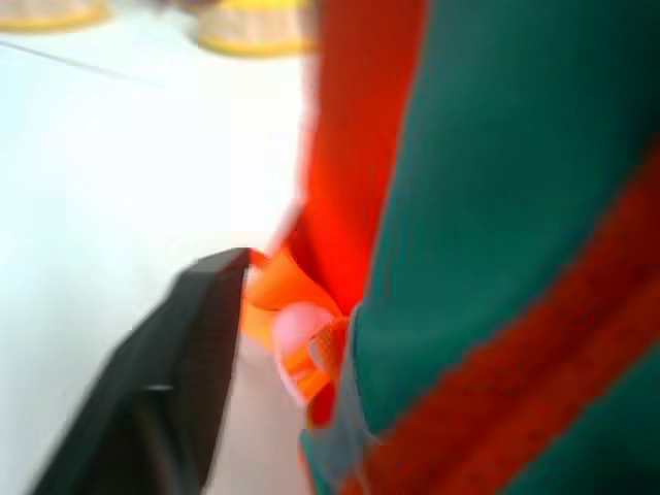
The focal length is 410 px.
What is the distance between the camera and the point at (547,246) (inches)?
1.9 in, roughly.
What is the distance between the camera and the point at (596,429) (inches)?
1.6 in, roughly.
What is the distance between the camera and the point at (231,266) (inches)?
3.4 in, roughly.
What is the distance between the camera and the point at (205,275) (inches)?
3.3 in, roughly.
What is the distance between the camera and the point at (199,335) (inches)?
2.6 in, roughly.
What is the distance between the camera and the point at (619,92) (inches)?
1.7 in, roughly.
